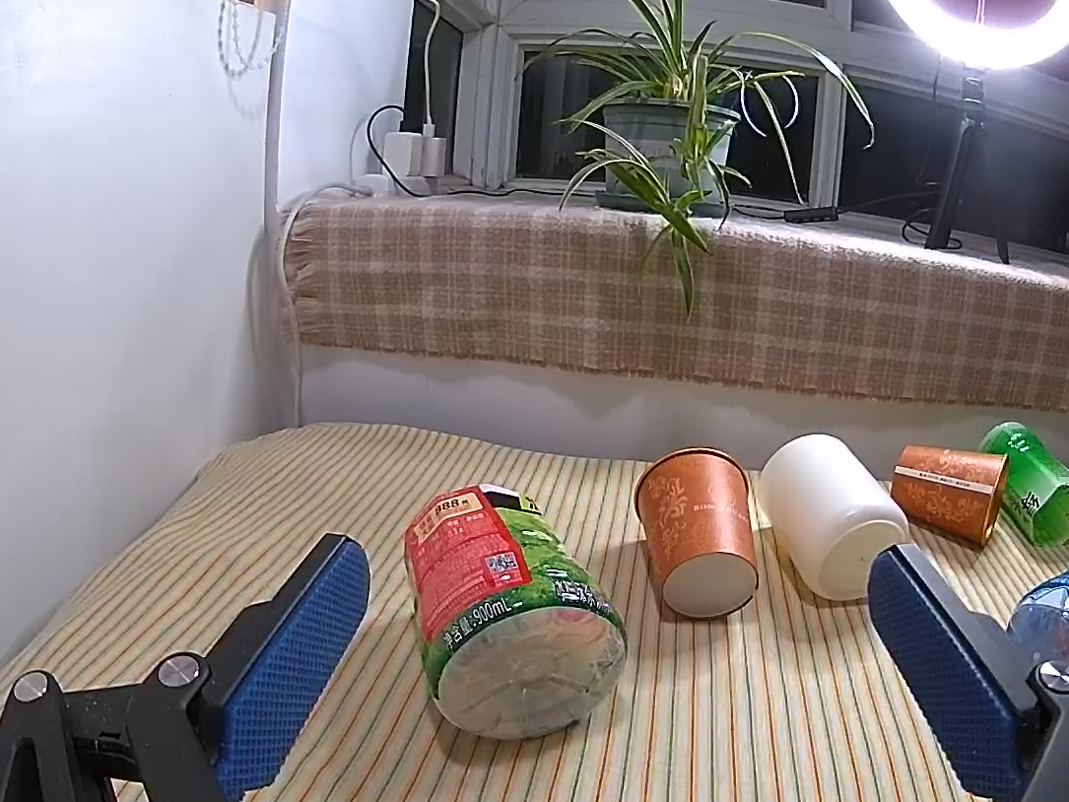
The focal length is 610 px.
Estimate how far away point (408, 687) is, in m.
0.24
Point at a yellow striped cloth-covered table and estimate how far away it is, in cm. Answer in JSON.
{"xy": [710, 795], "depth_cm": 20.1}
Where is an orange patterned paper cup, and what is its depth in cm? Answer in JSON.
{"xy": [698, 534], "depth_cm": 30.7}
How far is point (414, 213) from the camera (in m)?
0.50
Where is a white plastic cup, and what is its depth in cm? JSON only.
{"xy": [831, 514], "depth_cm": 31.7}
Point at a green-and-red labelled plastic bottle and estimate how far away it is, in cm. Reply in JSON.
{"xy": [508, 613], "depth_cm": 20.3}
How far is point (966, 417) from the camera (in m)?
0.51
